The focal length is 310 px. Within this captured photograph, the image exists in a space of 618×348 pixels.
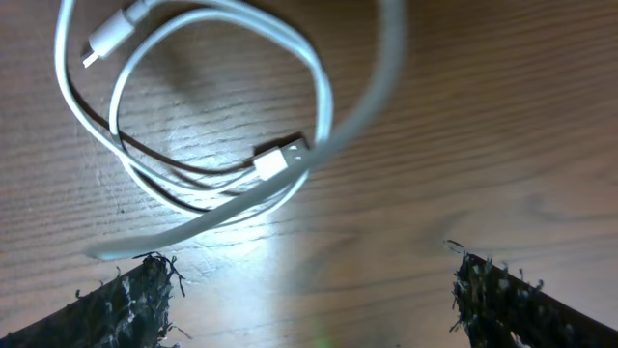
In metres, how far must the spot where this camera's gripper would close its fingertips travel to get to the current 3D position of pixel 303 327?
0.155

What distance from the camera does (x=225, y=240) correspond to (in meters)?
0.176

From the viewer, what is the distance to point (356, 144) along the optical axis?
0.539ft

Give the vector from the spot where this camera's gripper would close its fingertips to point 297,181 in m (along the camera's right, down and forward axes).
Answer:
(-0.004, -0.030, 0.072)

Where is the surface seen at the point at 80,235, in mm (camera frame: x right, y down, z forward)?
(-112, 31, 155)

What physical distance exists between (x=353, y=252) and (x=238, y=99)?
122mm

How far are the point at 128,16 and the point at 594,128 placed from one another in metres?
0.262

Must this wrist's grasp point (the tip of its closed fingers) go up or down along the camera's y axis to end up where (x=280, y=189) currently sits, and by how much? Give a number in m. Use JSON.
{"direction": "up", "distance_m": 0.026}

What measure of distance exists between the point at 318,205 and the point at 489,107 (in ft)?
0.357

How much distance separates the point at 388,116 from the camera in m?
0.160

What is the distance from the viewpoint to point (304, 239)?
0.188 metres

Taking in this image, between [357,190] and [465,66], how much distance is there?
8.5 cm

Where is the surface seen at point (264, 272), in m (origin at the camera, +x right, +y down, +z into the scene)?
(-0.026, 0.061, 0.194)

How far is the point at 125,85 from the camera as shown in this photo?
127mm

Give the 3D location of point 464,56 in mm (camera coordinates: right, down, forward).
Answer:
(78, -57, 154)

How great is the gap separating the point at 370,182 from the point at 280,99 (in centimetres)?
7.1

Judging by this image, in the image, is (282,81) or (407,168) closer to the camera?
(282,81)

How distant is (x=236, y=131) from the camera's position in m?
0.147

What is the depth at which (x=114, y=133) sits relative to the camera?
13.5 cm

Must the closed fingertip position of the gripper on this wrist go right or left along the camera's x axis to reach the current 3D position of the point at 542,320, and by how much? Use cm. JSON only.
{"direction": "right", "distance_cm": 4.7}

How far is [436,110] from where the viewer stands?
6.50 inches

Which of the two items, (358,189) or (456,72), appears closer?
(456,72)

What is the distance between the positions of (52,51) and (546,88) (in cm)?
23.6

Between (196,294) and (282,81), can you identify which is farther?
(196,294)

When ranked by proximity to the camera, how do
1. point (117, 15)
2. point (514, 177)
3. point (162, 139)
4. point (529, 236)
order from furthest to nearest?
point (529, 236)
point (514, 177)
point (162, 139)
point (117, 15)

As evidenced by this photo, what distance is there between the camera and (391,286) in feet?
0.747

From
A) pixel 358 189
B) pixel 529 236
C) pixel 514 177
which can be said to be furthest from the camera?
pixel 529 236
